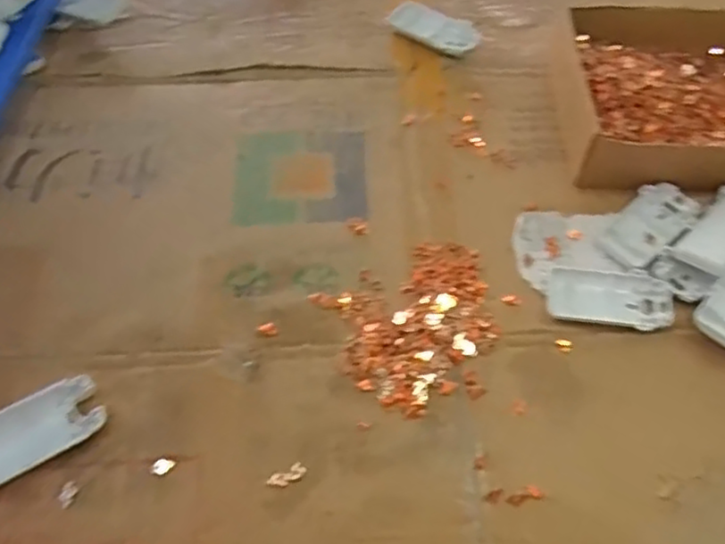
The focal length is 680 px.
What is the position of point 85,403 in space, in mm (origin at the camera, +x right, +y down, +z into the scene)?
(-189, 89, 490)

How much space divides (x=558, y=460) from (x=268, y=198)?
307mm

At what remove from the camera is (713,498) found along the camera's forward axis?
45.7 cm

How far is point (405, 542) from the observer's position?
17.79 inches

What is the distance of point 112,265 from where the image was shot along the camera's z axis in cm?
54.4

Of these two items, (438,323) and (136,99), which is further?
(136,99)

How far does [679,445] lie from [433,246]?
23.1 cm

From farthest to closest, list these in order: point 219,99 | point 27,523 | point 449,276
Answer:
point 219,99 > point 449,276 > point 27,523

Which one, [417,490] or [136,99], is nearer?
[417,490]

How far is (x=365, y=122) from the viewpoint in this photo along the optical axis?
2.051 feet

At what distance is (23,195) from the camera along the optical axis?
1.880 ft

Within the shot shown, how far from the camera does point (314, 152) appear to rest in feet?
1.990

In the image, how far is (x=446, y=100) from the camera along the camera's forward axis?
644 mm

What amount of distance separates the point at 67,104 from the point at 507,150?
0.411m

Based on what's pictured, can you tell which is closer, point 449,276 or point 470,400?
point 470,400

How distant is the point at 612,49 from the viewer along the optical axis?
2.075 feet

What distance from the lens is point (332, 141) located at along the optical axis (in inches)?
24.15

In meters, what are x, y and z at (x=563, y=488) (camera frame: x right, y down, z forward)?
(0.135, 0.145, 0.461)

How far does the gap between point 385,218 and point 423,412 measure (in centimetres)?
16.5

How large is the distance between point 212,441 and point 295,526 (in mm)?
81

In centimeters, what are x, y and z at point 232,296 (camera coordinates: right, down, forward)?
(-9.9, 1.8, 53.2)

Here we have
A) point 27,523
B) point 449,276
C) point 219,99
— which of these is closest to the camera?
point 27,523

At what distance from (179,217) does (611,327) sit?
35.7cm
